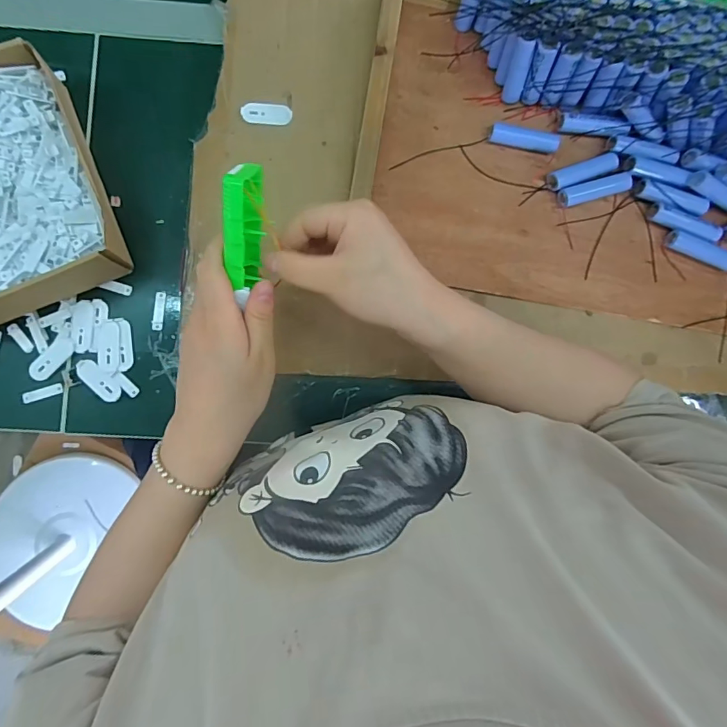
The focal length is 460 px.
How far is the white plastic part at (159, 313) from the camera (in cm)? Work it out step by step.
Endpoints: (161, 291), (156, 331)
True size ~ 4.0 cm
Apparent size = sqrt((161 - 156)**2 + (331 - 291)**2) = 40 px
Depth = focal length * true size / apparent size = 460 * 4.0 / 40 = 46.0 cm
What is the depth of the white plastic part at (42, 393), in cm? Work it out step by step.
Endpoints: (21, 400), (63, 387)
True size ~ 4.2 cm
Apparent size = sqrt((63 - 21)**2 + (400 - 387)**2) = 44 px
Depth = focal length * true size / apparent size = 460 * 4.2 / 44 = 43.9 cm
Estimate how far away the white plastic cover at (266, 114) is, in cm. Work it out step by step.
Endpoints: (239, 111), (292, 116)
True size ~ 5.4 cm
Apparent size = sqrt((292 - 239)**2 + (116 - 111)**2) = 53 px
Depth = focal length * true size / apparent size = 460 * 5.4 / 53 = 46.9 cm
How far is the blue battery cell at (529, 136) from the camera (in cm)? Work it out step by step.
Endpoints: (489, 131), (559, 146)
True size ~ 7.1 cm
Apparent size = sqrt((559 - 489)**2 + (146 - 131)**2) = 72 px
Depth = focal length * true size / apparent size = 460 * 7.1 / 72 = 45.4 cm
